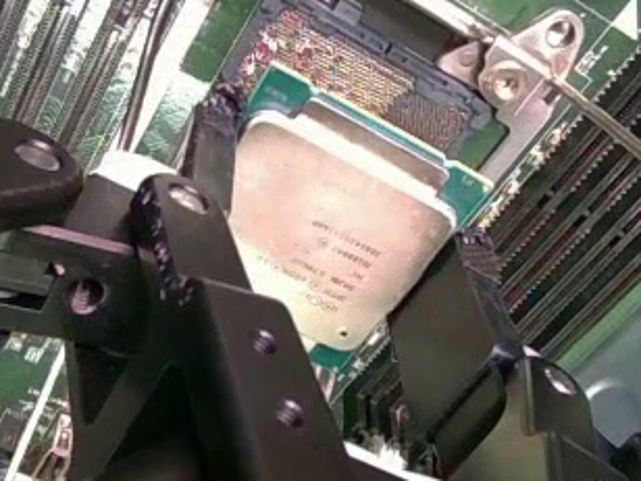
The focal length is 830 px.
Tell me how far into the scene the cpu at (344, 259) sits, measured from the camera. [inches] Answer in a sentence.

From the viewpoint of this photo, the cpu at (344, 259) is 6.0 inches away.

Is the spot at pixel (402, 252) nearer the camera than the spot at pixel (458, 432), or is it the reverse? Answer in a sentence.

Between the spot at pixel (458, 432) and the spot at pixel (402, 252), the nearer to the camera turns out to be the spot at pixel (458, 432).

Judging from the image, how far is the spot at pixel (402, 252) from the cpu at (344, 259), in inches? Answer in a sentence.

The cpu at (344, 259) lies at a distance from the spot at pixel (402, 252) of about 0.4 inches.

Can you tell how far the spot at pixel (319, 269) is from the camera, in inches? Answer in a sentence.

The spot at pixel (319, 269) lies at roughly 6.1 inches from the camera.

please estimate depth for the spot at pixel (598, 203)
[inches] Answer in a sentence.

In camera coordinates, the spot at pixel (598, 203) has a depth of 7.2 inches.

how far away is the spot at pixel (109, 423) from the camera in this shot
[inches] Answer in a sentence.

The camera sees the spot at pixel (109, 423) at a depth of 3.9 inches.

